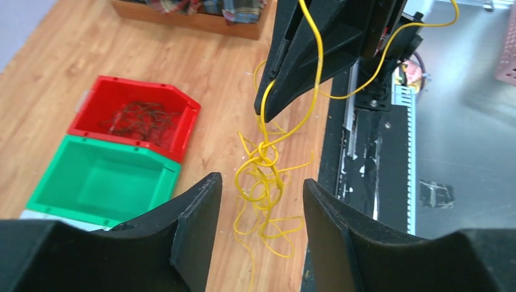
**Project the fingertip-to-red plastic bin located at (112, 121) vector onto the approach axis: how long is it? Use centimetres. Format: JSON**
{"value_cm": 26.8}

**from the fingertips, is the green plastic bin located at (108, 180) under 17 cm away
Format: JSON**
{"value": false}

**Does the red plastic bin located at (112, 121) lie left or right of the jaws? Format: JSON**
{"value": "left"}

